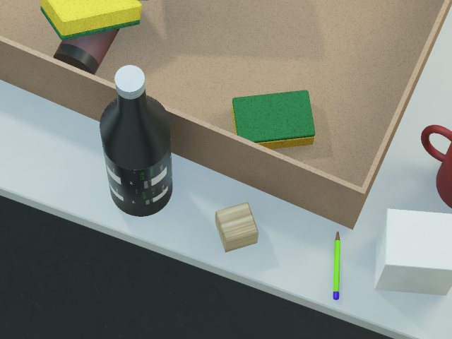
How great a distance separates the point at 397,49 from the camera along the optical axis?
1677 mm

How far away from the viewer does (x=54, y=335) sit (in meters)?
2.277

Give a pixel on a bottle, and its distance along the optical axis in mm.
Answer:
(136, 146), 1406 mm

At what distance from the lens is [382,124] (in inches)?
64.49

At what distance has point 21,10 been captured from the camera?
66.44 inches

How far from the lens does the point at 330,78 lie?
1660mm

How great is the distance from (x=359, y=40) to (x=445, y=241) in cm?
32.5

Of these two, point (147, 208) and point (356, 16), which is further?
point (356, 16)

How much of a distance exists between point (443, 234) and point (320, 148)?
0.212 metres

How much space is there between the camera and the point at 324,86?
5.433 ft

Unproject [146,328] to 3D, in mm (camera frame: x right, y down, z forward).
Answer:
(-137, 275, 2285)

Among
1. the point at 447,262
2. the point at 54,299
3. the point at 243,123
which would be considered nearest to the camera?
the point at 447,262

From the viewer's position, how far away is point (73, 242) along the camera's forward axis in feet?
7.681

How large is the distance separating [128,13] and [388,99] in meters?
0.341

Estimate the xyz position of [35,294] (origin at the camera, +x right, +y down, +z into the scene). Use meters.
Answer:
(-0.332, 0.217, 2.304)

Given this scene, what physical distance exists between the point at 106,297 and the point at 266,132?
0.800 m

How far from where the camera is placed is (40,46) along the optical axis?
1669mm

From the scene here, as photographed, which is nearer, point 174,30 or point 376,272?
point 376,272

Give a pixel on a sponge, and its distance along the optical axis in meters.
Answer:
[275,119], 1.603 meters
